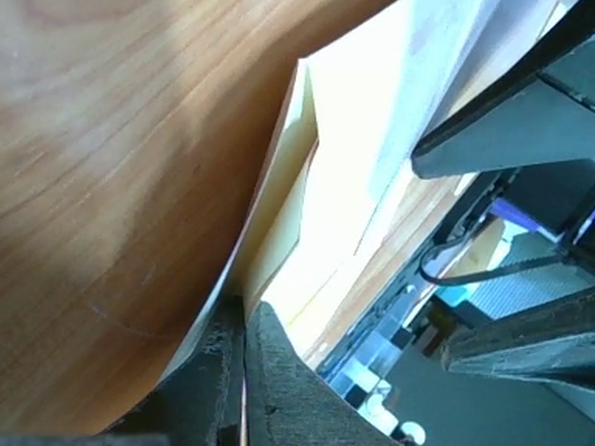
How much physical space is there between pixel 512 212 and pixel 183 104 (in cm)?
48.9

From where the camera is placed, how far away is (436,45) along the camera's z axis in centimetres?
15.6

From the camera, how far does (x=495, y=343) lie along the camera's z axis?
17.1 centimetres

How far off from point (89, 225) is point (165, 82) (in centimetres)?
2.0

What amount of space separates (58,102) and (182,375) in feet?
0.16

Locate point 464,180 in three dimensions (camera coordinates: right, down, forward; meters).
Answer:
(0.100, -0.026, 0.414)

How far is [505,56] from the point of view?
24.7 cm

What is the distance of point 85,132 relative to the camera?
6.6 centimetres

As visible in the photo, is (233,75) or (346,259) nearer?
(233,75)

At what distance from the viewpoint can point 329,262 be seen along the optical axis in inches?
8.61

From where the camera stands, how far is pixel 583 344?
0.534 ft

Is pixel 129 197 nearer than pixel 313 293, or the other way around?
pixel 129 197

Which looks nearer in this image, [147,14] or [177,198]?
[147,14]

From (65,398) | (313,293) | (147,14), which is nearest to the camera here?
(147,14)

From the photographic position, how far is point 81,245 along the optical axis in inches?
3.14

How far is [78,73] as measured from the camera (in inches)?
2.35

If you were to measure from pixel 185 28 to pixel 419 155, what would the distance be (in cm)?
14.9

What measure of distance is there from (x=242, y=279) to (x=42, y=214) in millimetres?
69

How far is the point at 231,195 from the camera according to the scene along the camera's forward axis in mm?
112

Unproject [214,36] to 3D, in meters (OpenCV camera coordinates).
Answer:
(-0.010, -0.021, 0.076)

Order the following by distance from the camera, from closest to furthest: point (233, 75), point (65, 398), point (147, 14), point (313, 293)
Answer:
point (147, 14) → point (233, 75) → point (65, 398) → point (313, 293)

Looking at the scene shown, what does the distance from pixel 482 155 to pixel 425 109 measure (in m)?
0.03

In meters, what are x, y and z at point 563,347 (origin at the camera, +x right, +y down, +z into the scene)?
(0.063, 0.030, 0.165)
